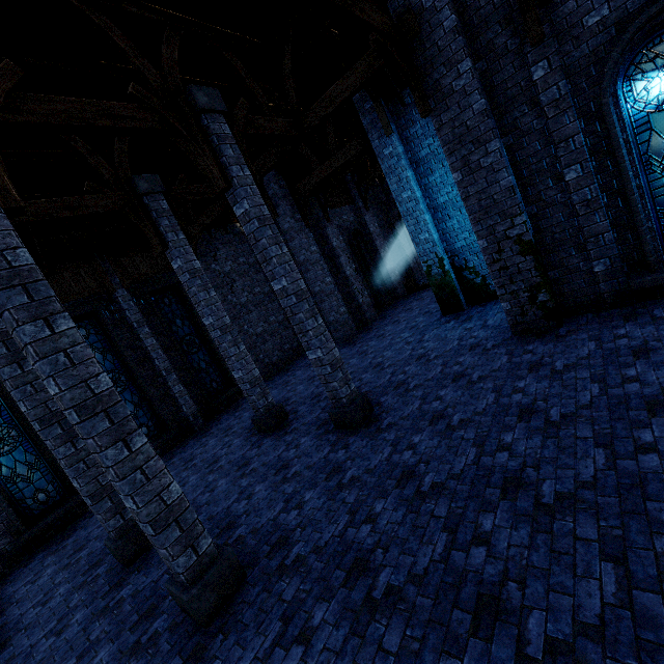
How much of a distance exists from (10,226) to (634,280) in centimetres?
974

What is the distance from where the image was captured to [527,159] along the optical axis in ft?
22.2

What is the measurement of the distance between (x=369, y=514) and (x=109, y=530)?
5.01 meters

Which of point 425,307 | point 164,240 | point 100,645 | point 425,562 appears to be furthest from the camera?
point 425,307

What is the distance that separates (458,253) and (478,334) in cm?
349

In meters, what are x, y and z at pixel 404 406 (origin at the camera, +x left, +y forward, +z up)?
(-1.55, 7.14, -1.60)

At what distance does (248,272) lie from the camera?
1580 centimetres

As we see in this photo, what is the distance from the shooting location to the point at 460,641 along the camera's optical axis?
2838 mm

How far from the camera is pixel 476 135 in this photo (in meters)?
6.66

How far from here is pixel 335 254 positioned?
51.8 feet

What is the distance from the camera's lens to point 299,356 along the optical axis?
667 inches

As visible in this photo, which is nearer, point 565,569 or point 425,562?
point 565,569

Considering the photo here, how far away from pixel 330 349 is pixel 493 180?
4.83 meters

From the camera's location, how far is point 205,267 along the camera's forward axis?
1422 centimetres

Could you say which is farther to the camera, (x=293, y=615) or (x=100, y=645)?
(x=100, y=645)

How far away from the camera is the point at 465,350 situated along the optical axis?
842 cm

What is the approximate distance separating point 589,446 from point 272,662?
431 centimetres

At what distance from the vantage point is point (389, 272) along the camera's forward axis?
747 inches

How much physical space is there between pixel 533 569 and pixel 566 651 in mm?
648

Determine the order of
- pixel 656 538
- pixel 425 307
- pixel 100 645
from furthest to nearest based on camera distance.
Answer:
pixel 425 307
pixel 100 645
pixel 656 538

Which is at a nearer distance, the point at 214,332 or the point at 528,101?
the point at 528,101

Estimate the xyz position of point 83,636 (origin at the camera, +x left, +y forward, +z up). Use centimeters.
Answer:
(373, 498, -457)

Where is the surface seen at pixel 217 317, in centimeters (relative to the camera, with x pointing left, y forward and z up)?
(301, 871, 37)
